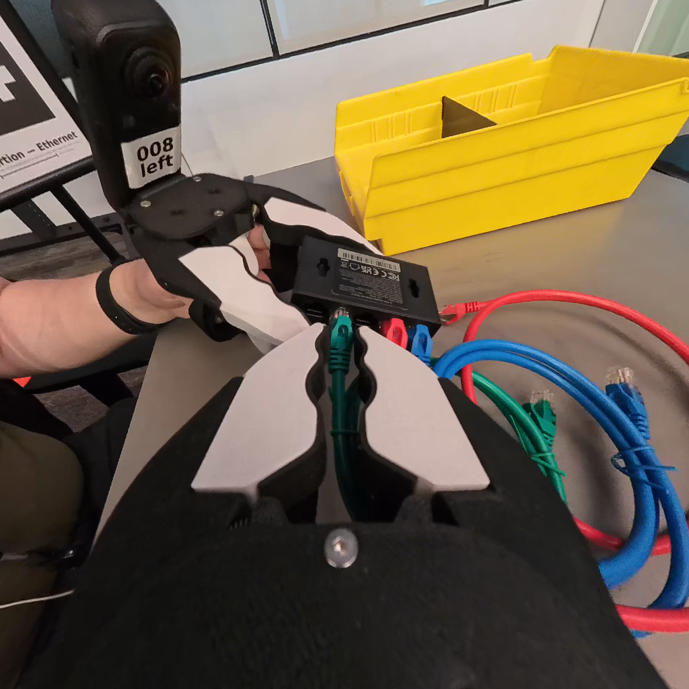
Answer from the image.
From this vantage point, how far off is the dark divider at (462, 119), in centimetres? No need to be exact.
34 cm
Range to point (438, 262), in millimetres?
293 mm
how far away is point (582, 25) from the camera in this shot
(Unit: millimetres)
2237 mm
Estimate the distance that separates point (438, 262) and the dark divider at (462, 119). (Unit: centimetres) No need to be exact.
19 cm
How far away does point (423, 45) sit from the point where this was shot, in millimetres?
2125 mm
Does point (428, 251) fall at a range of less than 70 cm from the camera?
yes
